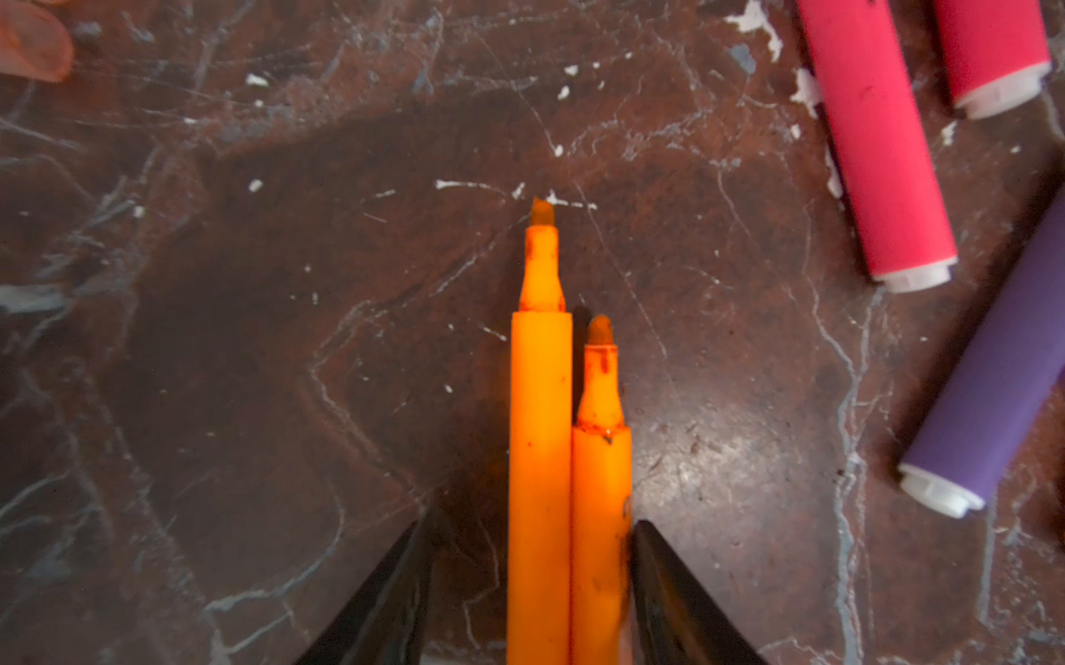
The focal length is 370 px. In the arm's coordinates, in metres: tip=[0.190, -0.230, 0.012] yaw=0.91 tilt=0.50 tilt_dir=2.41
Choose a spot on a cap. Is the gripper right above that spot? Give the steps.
Cap: at (929, 488)
Where the gripper would land: (527, 546)
Gap right in the image ~ 0.101 m
Gap up in the image ~ 0.013 m
Image right, in the arm's axes = (cos(yaw), sin(yaw)) = (cos(0.91), sin(0.91)) = (0.614, 0.790)
Image up, in the arm's axes = (-sin(yaw), cos(yaw)) = (-0.790, 0.614)
Move = gap right * image right + gap up * image up = 0.101 * (0.614, 0.790) + 0.013 * (-0.790, 0.614) = (0.052, 0.088) m
Target = tip + move = (0.190, -0.230) + (0.052, 0.088) = (0.242, -0.142) m
Distance to move = sqrt(0.052**2 + 0.088**2) = 0.102 m
Lined up (within 0.02 m)? 0.102 >= 0.02, so no
